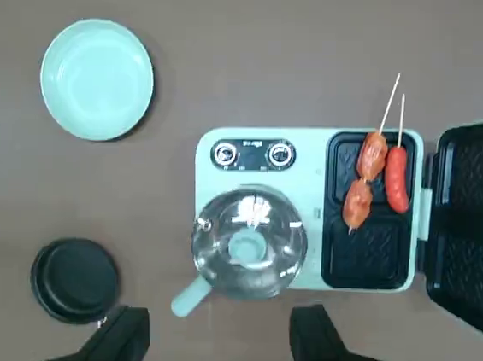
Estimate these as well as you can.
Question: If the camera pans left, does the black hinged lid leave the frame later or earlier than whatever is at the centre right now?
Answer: Earlier.

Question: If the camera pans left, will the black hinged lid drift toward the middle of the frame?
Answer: No.

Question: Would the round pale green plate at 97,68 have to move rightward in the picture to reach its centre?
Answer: Yes.

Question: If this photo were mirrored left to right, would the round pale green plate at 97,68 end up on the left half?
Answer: No.

